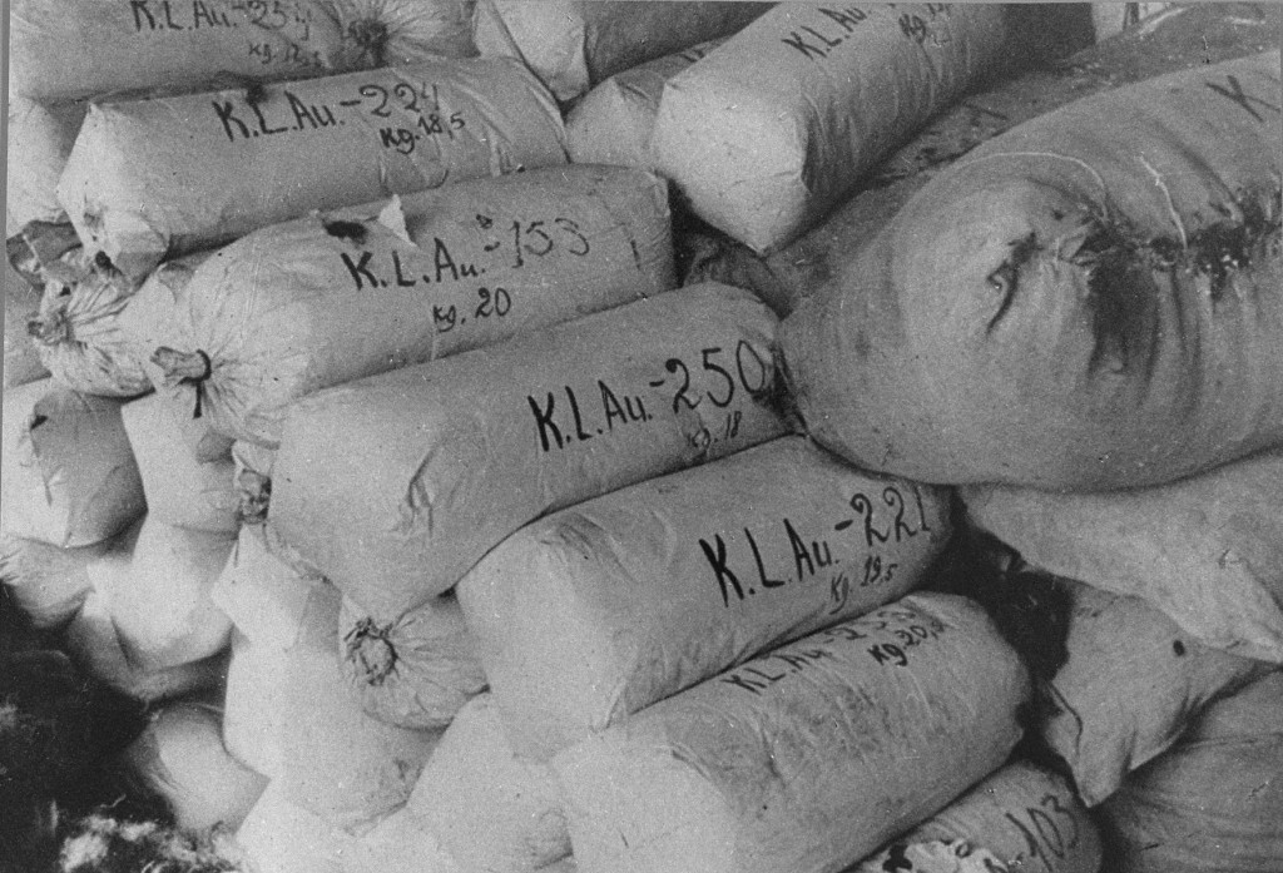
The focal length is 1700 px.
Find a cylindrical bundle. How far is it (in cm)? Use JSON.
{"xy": [401, 286], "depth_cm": 224.8}
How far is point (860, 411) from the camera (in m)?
2.241
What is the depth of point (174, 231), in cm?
232.9
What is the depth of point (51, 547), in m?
2.609
